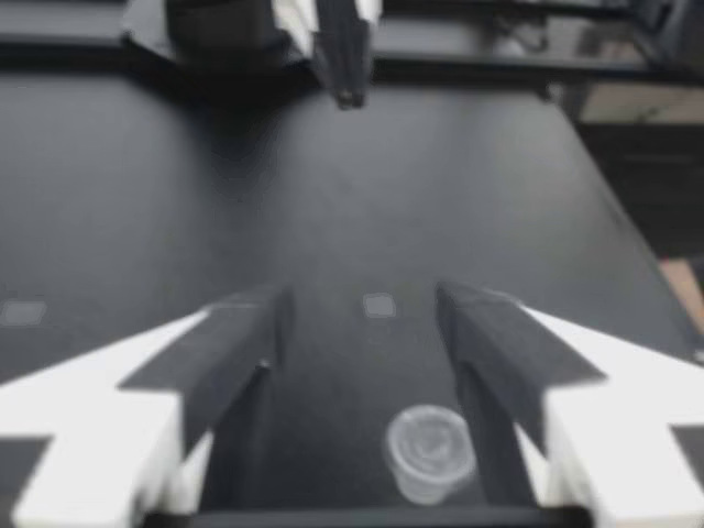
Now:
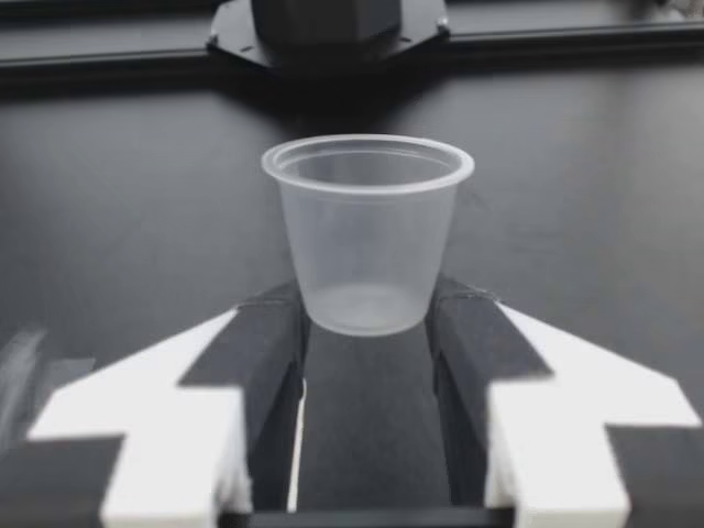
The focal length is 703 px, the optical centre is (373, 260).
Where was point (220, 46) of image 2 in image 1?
[134, 41]
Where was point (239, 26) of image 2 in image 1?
[150, 23]
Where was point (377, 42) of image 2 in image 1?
[273, 51]
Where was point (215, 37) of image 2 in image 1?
[128, 32]
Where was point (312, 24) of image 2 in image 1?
[219, 31]
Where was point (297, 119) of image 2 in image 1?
[203, 113]
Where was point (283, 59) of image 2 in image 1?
[192, 59]
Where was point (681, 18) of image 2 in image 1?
[524, 52]
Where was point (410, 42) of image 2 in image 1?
[301, 54]
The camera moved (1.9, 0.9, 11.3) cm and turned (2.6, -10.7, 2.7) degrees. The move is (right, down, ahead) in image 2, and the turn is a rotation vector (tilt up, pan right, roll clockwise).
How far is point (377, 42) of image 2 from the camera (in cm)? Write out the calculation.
Same point in image 1: (273, 51)
Lens distortion: small
Corrected for the turn = (273, 51) rotated by (-2.6, 10.7, -2.7) degrees = (397, 89)
Parallax in y = 89 - 42 = 47 px
Pixels from centre = 89 - 260 = -171 px
Depth = (focal length * move down - pixels from centre * move ahead) / parallax = (703 * 0.9 - (-171) * 11.3) / 47 = (632.7 - (-1932.3)) / 47 = 2565 / 47 = 54.6 cm
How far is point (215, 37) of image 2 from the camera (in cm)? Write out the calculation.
Same point in image 1: (128, 32)
Lens distortion: small
Corrected for the turn = (128, 32) rotated by (-2.6, 10.7, -2.7) degrees = (261, 84)
Parallax in y = 84 - 37 = 47 px
Pixels from centre = 84 - 260 = -176 px
Depth = (focal length * move down - pixels from centre * move ahead) / parallax = (703 * 0.9 - (-176) * 11.3) / 47 = (632.7 - (-1988.8)) / 47 = 2621.5 / 47 = 55.8 cm
